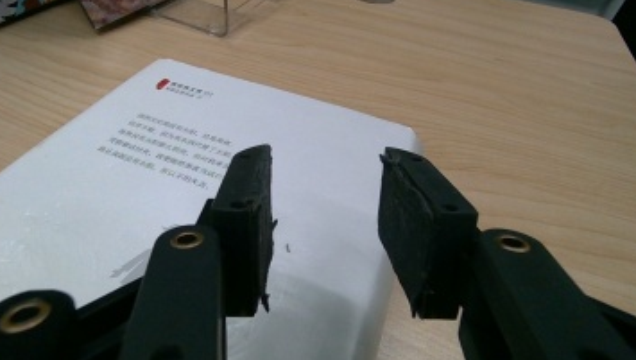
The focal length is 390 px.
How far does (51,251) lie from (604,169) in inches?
11.53

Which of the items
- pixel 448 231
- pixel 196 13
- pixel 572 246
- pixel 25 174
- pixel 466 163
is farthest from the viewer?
pixel 196 13

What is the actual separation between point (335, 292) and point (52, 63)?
269 millimetres

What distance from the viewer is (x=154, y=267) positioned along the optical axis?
2.45 inches

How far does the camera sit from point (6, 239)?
12.3 centimetres

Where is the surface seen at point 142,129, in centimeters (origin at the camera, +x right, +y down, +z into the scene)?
(-7.8, -2.2, 16.7)

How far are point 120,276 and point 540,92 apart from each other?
0.315 m

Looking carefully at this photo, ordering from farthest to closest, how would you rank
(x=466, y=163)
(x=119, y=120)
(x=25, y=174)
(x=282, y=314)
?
(x=466, y=163) > (x=119, y=120) > (x=25, y=174) > (x=282, y=314)

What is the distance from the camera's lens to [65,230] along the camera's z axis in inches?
5.03

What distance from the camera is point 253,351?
0.109 metres

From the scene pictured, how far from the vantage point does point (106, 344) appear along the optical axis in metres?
0.060

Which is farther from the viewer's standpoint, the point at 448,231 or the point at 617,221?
the point at 617,221

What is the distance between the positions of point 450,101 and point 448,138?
0.045 m

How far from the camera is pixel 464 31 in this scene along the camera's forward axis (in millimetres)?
376

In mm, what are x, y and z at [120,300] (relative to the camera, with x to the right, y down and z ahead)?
(-34, 21, 65)

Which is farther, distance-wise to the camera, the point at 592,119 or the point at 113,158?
the point at 592,119

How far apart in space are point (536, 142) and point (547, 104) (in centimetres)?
5.5

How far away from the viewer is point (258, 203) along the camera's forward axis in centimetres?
7.7

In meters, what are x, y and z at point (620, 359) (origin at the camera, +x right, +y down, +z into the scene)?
(0.035, 0.021, 0.048)

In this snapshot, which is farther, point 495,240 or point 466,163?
point 466,163

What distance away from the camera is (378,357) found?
0.151 metres

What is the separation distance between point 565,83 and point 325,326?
0.310m

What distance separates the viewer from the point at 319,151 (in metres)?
0.170
